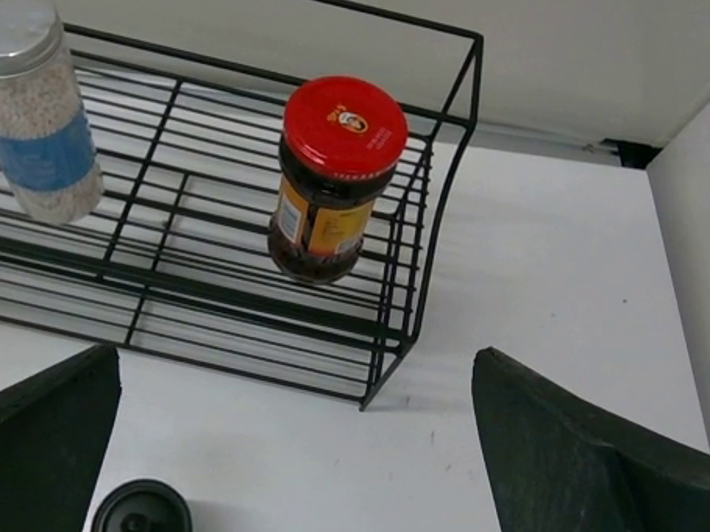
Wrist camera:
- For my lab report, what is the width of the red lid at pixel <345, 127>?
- 6.4 centimetres
